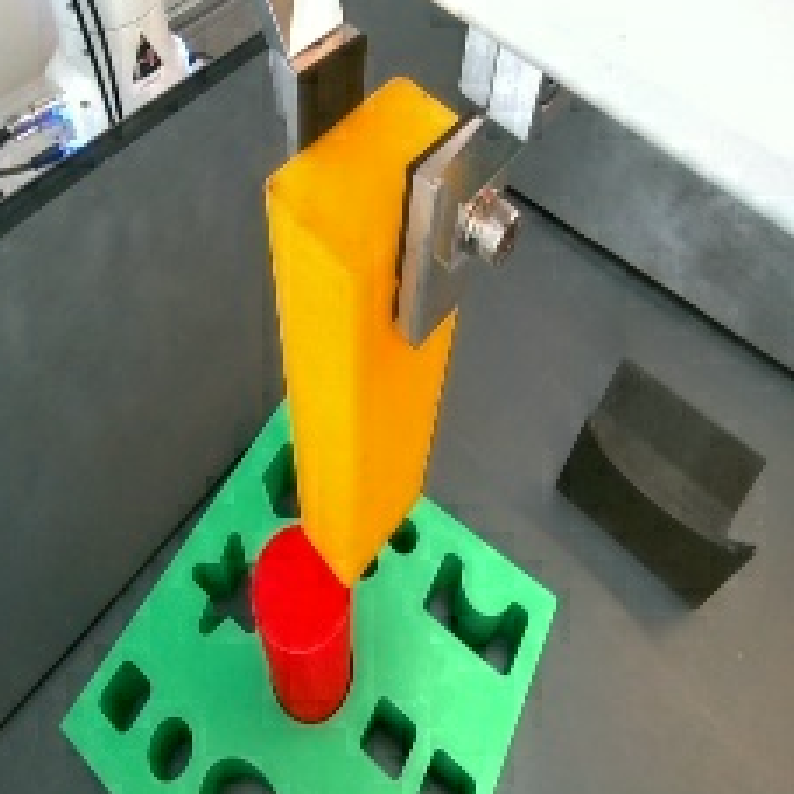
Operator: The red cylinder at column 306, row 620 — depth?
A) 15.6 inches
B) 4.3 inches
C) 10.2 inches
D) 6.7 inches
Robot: C
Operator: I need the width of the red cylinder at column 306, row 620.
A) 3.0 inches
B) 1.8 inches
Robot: B
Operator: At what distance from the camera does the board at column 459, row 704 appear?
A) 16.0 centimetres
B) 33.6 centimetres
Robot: B
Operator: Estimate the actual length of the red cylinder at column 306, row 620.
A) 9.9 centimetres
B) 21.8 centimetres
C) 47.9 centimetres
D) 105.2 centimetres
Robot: A
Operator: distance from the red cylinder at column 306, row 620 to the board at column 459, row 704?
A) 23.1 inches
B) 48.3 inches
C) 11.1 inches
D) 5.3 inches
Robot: D
